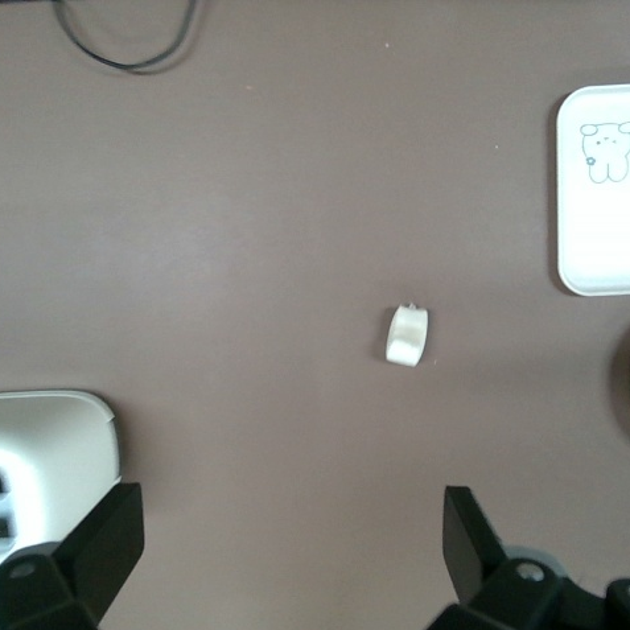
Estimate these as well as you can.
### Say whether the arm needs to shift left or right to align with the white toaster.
Left

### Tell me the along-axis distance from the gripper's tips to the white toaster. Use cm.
26.6 cm

